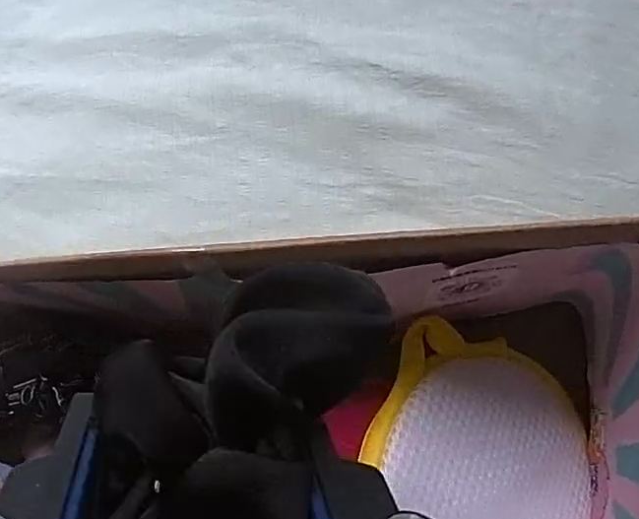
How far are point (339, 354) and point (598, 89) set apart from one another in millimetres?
212

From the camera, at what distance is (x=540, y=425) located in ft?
0.688

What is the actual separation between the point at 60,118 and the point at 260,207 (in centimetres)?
12.4

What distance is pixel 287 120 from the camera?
0.901ft

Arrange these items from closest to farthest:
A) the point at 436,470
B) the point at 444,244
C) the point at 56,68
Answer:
the point at 444,244 < the point at 436,470 < the point at 56,68

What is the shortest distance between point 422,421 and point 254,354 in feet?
0.329

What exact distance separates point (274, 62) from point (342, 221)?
0.085 metres

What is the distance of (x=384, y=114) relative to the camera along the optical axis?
267 mm

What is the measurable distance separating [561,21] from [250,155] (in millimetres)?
166

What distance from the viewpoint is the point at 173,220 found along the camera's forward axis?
275 millimetres

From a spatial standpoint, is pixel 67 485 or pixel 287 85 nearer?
pixel 67 485

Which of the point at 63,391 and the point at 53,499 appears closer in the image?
the point at 53,499

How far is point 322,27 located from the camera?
0.921 feet

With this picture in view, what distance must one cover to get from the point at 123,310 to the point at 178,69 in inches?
5.47

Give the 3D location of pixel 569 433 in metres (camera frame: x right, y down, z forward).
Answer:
(0.099, 0.065, 0.215)

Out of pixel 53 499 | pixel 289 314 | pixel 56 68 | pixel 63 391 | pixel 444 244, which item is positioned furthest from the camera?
pixel 56 68

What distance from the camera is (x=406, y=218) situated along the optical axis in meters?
0.259

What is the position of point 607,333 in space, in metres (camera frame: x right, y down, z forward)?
(0.106, 0.026, 0.203)

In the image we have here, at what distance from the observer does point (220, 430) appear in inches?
4.30

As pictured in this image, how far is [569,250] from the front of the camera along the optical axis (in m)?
0.161

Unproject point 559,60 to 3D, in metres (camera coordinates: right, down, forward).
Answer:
(0.116, -0.090, 0.259)

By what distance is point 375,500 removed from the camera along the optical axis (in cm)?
9.0
